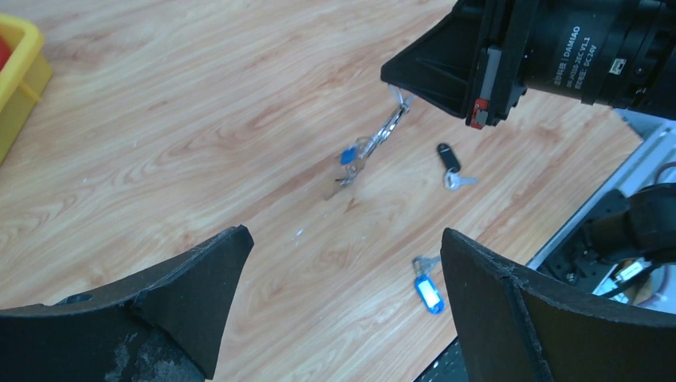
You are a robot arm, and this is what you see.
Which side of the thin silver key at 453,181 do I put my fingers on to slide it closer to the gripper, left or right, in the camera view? right
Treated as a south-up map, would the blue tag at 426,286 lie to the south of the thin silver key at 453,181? no
